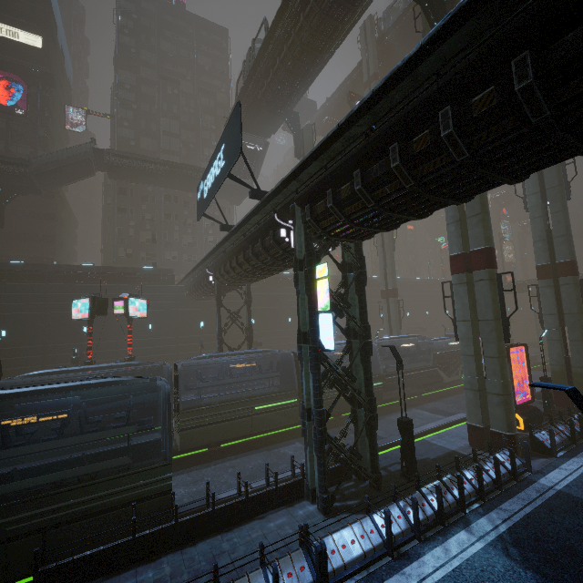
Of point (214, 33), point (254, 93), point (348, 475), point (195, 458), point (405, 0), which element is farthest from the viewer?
point (214, 33)

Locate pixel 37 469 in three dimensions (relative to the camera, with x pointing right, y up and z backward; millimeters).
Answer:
(-9342, -6558, -10734)

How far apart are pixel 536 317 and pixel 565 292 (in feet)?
125

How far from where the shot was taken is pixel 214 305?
3631 centimetres

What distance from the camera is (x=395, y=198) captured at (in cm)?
807

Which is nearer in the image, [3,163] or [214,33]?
[3,163]

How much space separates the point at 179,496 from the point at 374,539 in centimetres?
978

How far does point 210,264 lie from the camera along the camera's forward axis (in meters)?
22.9

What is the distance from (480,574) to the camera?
7844 mm

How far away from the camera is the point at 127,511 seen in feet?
32.2

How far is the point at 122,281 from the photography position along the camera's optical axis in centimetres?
3228

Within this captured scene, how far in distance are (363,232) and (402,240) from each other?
215 feet

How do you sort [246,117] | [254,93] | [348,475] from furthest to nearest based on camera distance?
1. [246,117]
2. [254,93]
3. [348,475]

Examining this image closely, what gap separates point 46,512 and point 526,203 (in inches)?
1256

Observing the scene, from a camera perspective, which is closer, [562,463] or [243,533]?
[243,533]

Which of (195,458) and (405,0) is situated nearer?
(195,458)

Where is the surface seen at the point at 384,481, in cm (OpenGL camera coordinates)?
(400, -814, -1250)

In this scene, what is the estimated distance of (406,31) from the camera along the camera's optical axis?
3531 cm

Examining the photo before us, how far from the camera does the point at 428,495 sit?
34.1 ft

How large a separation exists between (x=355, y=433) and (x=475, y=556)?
5261 millimetres

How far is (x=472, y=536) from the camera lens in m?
9.20

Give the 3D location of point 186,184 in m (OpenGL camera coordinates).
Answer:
(-14.28, 14.53, -39.56)

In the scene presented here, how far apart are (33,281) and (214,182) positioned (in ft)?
89.7
